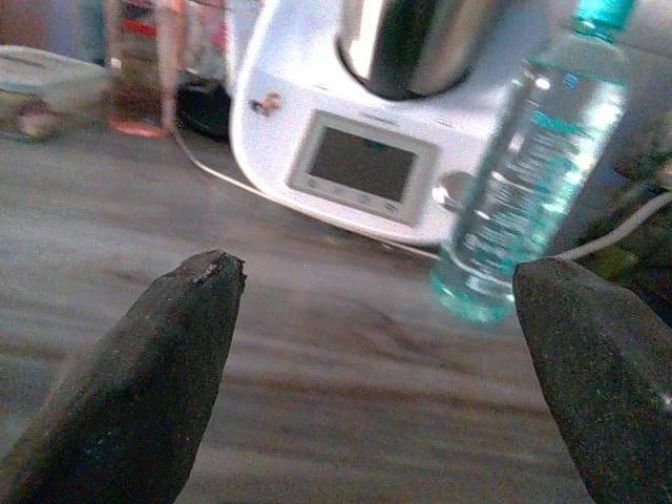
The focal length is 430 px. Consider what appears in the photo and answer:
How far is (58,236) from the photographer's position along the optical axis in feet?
0.975

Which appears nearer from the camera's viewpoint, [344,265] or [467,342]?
[467,342]

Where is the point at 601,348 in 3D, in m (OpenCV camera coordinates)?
(0.044, 0.017, 0.071)

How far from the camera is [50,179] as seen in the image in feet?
1.200

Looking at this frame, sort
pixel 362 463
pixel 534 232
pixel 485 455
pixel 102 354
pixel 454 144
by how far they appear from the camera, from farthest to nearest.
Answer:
pixel 454 144
pixel 534 232
pixel 485 455
pixel 362 463
pixel 102 354

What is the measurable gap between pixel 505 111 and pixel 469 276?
0.393ft

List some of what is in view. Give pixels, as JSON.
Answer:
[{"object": "blue-tinted water bottle", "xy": [524, 180]}]

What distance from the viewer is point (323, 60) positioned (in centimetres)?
43.3

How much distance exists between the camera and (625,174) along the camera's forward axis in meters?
0.571

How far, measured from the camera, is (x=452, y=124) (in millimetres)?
414

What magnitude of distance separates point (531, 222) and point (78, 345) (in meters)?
0.284

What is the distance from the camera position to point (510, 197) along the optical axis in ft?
0.945

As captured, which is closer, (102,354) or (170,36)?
(102,354)

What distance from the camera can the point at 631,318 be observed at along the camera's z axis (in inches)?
2.82

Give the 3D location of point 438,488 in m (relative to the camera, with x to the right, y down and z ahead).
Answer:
(0.048, 0.116, 0.203)

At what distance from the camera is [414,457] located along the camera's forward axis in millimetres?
215

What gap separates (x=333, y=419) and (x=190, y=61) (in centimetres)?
49.4
